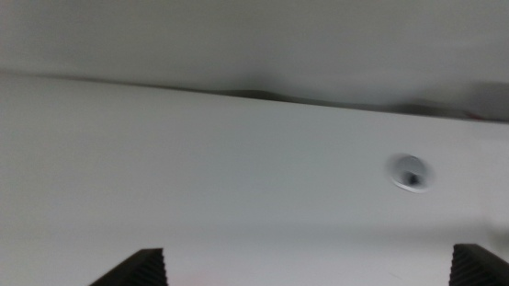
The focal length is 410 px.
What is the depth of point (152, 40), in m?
0.478
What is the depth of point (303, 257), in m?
0.459
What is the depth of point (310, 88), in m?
0.589
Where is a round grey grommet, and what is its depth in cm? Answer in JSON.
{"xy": [411, 175], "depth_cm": 55.2}
